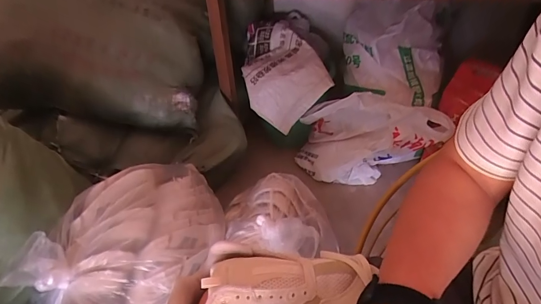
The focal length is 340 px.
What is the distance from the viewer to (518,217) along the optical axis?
0.309m

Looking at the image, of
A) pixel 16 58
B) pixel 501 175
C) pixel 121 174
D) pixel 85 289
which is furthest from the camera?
pixel 16 58

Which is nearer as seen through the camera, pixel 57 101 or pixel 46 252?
pixel 46 252

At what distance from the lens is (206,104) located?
3.790ft

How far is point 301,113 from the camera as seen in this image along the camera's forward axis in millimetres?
1175

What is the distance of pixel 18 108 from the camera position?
1055 millimetres

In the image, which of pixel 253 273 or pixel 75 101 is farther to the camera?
pixel 75 101

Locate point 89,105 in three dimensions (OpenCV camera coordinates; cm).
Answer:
(-53.5, -13.7, 100.6)

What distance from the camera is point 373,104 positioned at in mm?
1054

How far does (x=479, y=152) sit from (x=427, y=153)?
84.4 centimetres

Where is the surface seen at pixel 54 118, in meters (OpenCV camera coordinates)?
(-0.678, -0.106, 1.070)

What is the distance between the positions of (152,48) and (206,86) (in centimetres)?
26.2

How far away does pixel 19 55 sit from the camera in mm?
882

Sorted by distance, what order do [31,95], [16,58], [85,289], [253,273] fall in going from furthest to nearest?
1. [31,95]
2. [16,58]
3. [85,289]
4. [253,273]

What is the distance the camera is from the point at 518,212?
1.013 feet

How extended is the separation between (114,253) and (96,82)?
0.506 meters

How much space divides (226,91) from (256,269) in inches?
39.23

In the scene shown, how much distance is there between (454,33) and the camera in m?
1.135

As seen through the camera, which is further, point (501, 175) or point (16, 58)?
point (16, 58)

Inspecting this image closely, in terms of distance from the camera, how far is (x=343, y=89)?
1.270 meters

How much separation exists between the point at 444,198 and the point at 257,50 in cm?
105.3

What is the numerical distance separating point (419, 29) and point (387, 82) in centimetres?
18.2

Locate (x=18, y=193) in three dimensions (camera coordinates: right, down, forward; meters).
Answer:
(-0.440, 0.073, 0.595)
